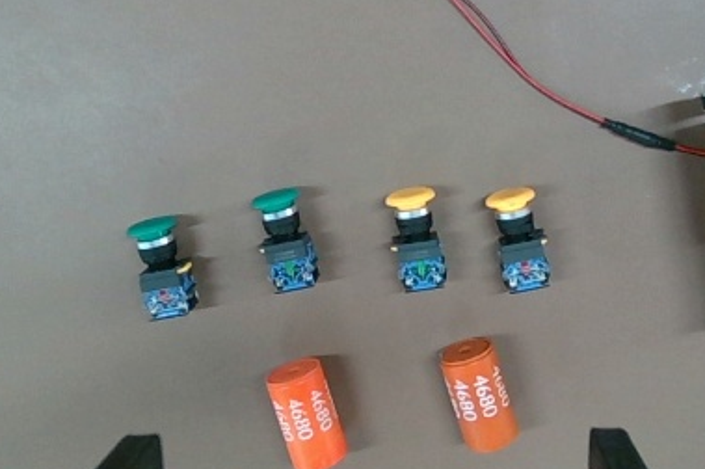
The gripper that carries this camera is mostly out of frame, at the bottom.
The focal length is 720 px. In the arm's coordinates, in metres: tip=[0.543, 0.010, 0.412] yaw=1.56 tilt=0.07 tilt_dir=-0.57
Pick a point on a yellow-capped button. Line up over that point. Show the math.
Yellow-capped button: pixel (406, 200)
Spot straight below the gripper: (434, 173)
Gap right in the picture ≈ -0.021 m
Gap up in the picture ≈ -0.015 m
Picture right, in the arm's axes = (cos(yaw), sin(yaw)) = (cos(1.56), sin(1.56)) = (0.011, 1.000)
Picture up, in the arm's axes = (-sin(yaw), cos(yaw)) = (-1.000, 0.011)
Move = gap right * picture right + gap up * picture up = -0.021 * (0.011, 1.000) + (-0.015) * (-1.000, 0.011) = (0.015, -0.021) m
Goal = tip + move = (0.543, 0.010) + (0.015, -0.021) = (0.558, -0.011) m
Length of the move = sqrt(0.015^2 + (-0.021)^2) = 0.026 m
Lined up before moving (within 0.02 m)? 0.026 >= 0.02, so no
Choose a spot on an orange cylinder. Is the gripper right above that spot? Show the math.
Orange cylinder: pixel (298, 389)
Spot straight below the gripper: (434, 173)
Gap right in the picture ≈ -0.109 m
Gap up in the picture ≈ -0.164 m
Picture right, in the arm's axes = (cos(yaw), sin(yaw)) = (cos(1.56), sin(1.56)) = (0.011, 1.000)
Picture up, in the arm's axes = (-sin(yaw), cos(yaw)) = (-1.000, 0.011)
Move = gap right * picture right + gap up * picture up = -0.109 * (0.011, 1.000) + (-0.164) * (-1.000, 0.011) = (0.163, -0.111) m
Goal = tip + move = (0.543, 0.010) + (0.163, -0.111) = (0.706, -0.101) m
Length of the move = sqrt(0.163^2 + (-0.111)^2) = 0.197 m
Lined up (within 0.02 m)? 0.197 >= 0.02, so no
